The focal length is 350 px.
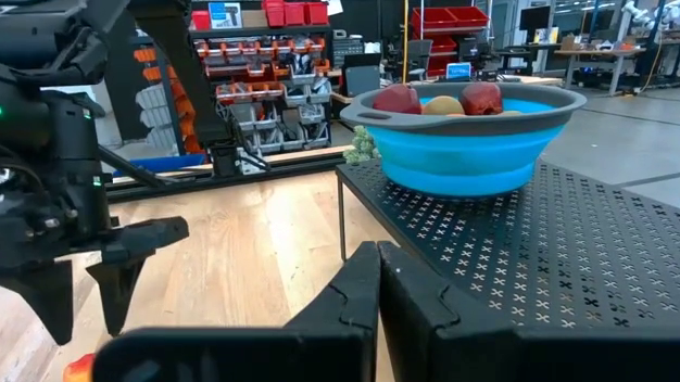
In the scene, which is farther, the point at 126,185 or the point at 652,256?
the point at 126,185

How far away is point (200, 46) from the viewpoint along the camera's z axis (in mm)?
2151

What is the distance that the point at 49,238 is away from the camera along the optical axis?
25.3 cm

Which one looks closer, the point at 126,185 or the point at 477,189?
the point at 477,189

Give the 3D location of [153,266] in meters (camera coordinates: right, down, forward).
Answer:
(-0.259, 0.105, 0.484)

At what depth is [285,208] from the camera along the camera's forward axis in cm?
63.2

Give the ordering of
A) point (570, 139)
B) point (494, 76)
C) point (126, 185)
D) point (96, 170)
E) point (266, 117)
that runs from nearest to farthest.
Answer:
1. point (96, 170)
2. point (126, 185)
3. point (266, 117)
4. point (494, 76)
5. point (570, 139)

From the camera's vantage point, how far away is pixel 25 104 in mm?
245

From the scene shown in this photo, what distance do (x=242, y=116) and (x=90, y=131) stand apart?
2.109 metres

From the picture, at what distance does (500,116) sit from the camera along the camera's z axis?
24.2 cm

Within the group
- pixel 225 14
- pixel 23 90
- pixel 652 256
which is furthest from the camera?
pixel 225 14

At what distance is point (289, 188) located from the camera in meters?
0.725

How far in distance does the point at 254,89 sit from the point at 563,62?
17.027 ft

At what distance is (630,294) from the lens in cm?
19.1

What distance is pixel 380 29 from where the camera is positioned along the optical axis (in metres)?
4.374

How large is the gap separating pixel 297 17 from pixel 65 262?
7.030 feet

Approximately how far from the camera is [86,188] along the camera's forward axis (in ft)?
0.945

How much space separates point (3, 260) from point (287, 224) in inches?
14.37

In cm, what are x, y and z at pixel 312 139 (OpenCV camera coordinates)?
(-19.3, -35.8, 245.0)

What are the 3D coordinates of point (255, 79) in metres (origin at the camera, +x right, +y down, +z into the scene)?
(-0.552, -0.728, 2.304)

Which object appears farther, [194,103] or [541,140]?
[194,103]

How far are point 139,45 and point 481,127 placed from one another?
277.6 cm

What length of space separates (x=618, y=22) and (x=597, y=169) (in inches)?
133.18
